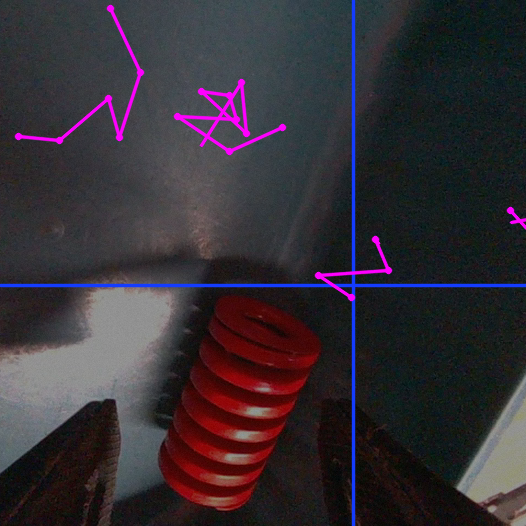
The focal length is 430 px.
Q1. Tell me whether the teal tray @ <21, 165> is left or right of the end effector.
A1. My answer: left.

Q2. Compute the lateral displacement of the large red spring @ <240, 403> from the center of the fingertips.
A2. It's 0.005 m to the right.

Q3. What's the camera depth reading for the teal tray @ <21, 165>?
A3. It's 0.090 m away.

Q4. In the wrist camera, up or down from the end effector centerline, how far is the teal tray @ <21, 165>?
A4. Nudge it 0.052 m up.

